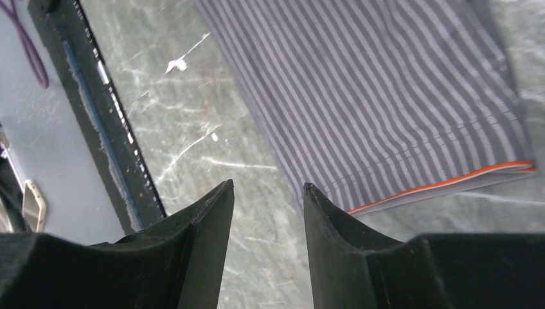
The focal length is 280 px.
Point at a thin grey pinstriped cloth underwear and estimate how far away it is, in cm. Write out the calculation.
Location: (375, 82)
Edge pixels: (247, 106), (522, 106)
Size in the image = 522 − 247 = 275 px
Actual size ≈ 18.2 cm
Depth = focal length × actual size / size in the image = 280 × 18.2 / 275 = 18.5 cm
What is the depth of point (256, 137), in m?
0.246
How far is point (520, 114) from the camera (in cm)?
14.6
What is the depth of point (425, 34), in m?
0.160
